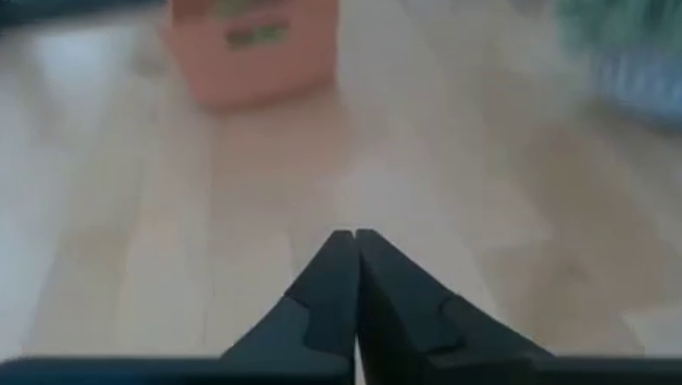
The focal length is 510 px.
Is the spot at pixel [623, 309] located more distant from the camera compared to the bin @ [249, 22]? (yes/no)
no
Where along the depth axis is the spot at pixel [570, 315], counting from the camera? Give it in centimeters. Number only.
23.6
How far is the spot at pixel [21, 60] from me, looking through this camera? Give it in centimeters. Number only.
52.8
Could you estimate how far the spot at pixel [223, 317] is from the camera? Give it in centimeters. Number only.
25.0
Given the spot at pixel [351, 75] and the spot at pixel [531, 257], return the one closer to the camera.
spot at pixel [531, 257]
I want to know how far the spot at pixel [623, 309] is from the bin @ [249, 22]. Give it in centimeters. Number only.
27.8
